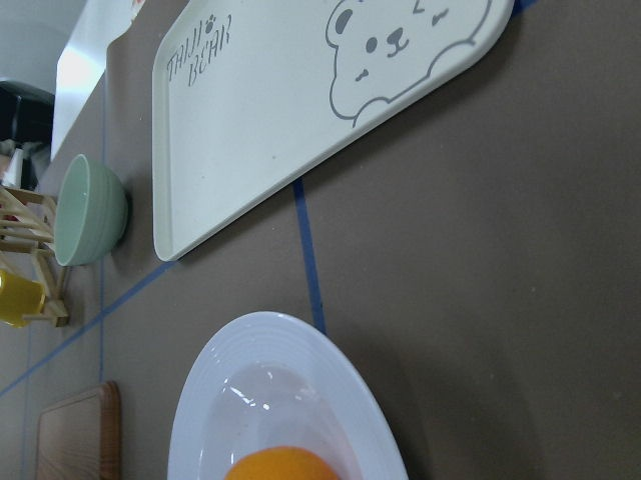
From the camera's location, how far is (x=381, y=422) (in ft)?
0.656

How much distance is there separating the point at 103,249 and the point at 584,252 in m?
0.508

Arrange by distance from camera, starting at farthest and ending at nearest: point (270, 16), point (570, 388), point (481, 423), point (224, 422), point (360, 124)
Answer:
point (270, 16), point (224, 422), point (360, 124), point (481, 423), point (570, 388)

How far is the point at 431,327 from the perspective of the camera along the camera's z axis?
230 millimetres

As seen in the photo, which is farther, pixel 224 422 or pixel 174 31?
pixel 174 31

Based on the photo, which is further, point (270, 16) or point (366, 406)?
point (270, 16)

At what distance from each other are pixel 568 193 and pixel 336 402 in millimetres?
141

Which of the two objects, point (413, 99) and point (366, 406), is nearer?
point (366, 406)

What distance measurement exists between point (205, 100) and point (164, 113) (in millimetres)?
89

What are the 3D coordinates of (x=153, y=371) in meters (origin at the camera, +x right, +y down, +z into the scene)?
(-0.163, 0.131, 0.452)

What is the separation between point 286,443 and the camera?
28.1 cm

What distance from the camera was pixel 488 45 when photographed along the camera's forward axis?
0.741 ft

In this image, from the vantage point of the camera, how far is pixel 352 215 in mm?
282

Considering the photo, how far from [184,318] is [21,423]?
2.098 feet

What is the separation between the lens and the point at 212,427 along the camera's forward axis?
1.031 feet

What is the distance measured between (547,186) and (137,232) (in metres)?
0.455

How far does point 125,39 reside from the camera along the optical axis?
667 mm

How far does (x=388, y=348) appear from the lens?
24.7 cm

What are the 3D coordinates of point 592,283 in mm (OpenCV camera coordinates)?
(106, 18, 180)

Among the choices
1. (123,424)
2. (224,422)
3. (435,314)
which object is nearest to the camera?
(435,314)

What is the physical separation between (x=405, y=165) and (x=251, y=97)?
0.592 ft

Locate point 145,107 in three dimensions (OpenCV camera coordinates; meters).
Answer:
(-0.216, -0.162, 0.571)

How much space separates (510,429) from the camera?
0.194 metres
